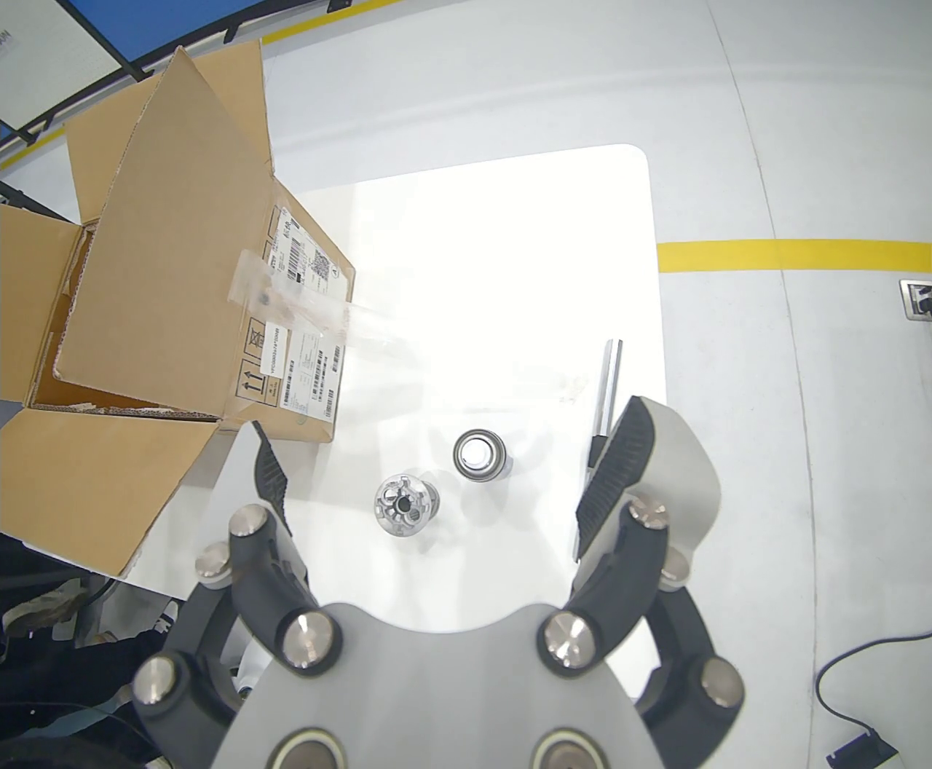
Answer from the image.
(1) If the thin metal rod at pixel <607, 388> is dragged toward the toothed metal hub at pixel <403, 505>, which side of the thin metal rod at pixel <607, 388> leads, left or right?
Solution: left
(2) Assuming the lens faces north, is the toothed metal hub at pixel <403, 505> west or east of the thin metal rod at pixel <607, 388>?
Solution: west
